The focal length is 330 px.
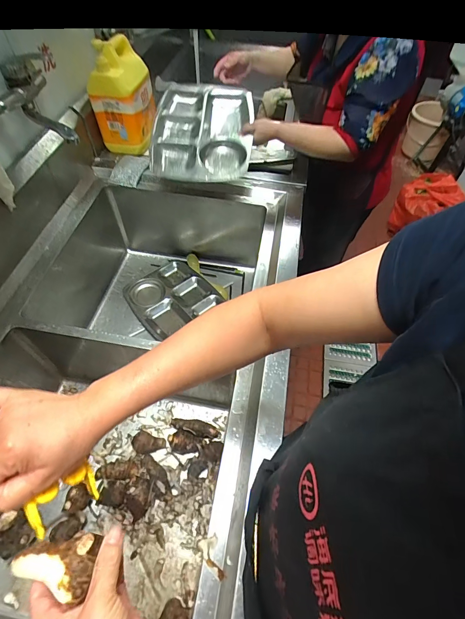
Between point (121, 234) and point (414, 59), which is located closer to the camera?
point (414, 59)

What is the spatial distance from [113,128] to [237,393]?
853 millimetres

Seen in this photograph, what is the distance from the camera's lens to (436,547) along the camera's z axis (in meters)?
0.168

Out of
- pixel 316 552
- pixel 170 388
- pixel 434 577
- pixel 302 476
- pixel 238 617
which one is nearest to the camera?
pixel 434 577

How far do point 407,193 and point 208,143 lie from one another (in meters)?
1.653

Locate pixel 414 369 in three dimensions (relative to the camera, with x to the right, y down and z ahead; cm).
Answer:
(11.9, 3.9, 21.3)

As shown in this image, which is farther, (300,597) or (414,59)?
(414,59)

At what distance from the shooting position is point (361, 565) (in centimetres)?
20.1

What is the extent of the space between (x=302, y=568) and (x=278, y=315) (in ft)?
0.712

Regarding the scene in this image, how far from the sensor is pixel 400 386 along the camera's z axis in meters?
0.221

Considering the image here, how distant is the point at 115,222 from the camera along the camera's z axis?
3.550 ft

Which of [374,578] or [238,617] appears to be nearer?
[374,578]

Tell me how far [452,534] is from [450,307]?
0.120 metres

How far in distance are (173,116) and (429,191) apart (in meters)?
1.652

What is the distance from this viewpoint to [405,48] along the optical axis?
845 millimetres

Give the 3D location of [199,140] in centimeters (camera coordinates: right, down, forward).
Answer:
(-8.3, -43.1, 83.2)

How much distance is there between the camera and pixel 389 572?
0.605 feet

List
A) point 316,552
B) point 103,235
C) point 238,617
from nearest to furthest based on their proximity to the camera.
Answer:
point 316,552
point 238,617
point 103,235

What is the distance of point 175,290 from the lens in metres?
1.059

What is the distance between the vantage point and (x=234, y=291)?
3.683ft

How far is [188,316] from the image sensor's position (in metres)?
1.010

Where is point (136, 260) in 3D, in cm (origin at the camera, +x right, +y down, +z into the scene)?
(-33.7, -17.2, 115.0)

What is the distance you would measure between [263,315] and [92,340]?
0.476m
